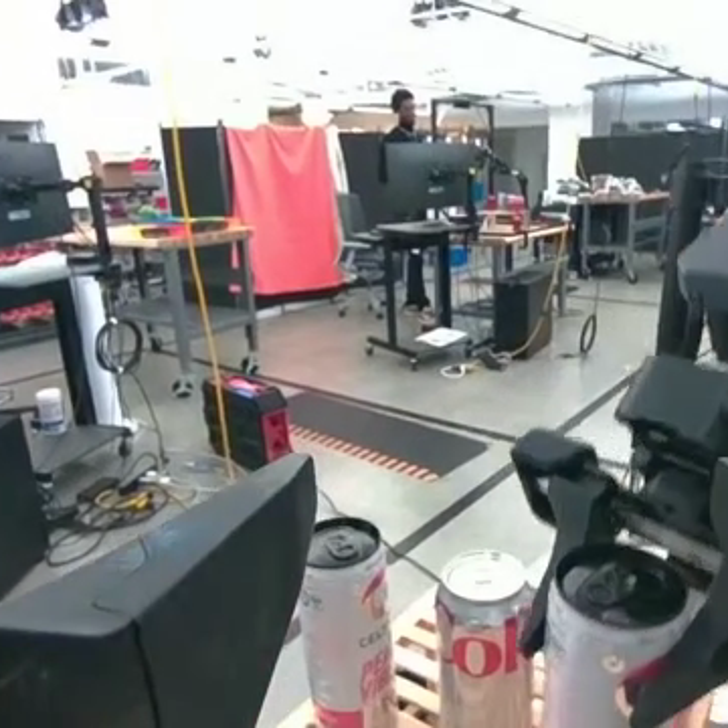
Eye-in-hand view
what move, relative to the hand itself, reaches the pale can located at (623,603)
right: 5.8 cm; down: 12.7 cm; forward: 12.4 cm

